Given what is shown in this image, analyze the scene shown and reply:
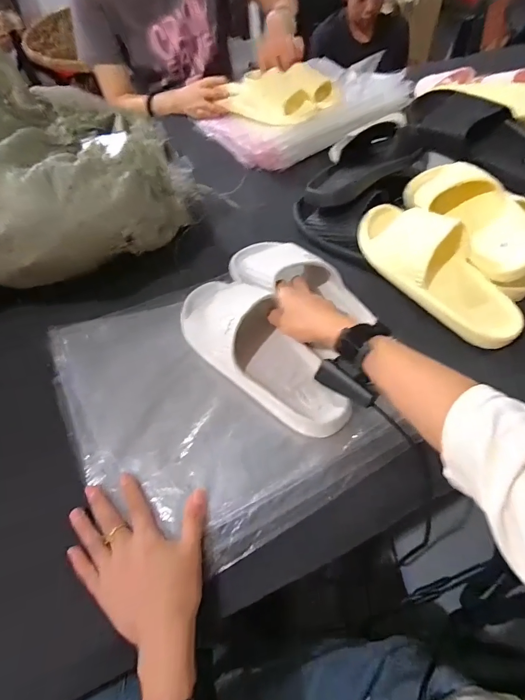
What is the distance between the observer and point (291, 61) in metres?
0.810

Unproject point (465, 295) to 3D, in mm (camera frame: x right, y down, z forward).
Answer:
(278, -73, 514)

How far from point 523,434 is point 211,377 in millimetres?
320

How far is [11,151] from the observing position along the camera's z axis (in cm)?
45.8

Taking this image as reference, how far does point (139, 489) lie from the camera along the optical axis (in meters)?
0.394

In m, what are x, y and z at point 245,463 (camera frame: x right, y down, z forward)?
(-0.018, 0.125, 0.411)

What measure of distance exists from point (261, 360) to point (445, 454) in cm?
21.8

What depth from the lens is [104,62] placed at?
96.1 cm

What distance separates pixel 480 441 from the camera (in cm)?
29.2

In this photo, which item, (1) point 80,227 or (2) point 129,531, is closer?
(2) point 129,531

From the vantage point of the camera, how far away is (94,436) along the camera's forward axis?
0.426 metres

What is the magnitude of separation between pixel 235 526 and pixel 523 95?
0.995 meters

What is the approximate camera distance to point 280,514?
38.0cm

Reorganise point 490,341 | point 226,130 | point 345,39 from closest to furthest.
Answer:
point 490,341 < point 226,130 < point 345,39

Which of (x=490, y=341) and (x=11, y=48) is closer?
(x=490, y=341)

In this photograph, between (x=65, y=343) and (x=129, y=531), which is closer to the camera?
(x=129, y=531)

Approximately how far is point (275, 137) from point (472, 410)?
0.647 metres

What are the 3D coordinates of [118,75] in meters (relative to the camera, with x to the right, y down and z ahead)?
(-0.371, -0.703, 0.982)

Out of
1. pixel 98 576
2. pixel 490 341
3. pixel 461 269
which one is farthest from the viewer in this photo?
pixel 461 269

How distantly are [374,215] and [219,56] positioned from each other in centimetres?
85.3

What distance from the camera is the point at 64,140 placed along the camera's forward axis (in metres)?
0.552

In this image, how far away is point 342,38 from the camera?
4.732 feet

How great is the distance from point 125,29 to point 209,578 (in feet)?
3.922
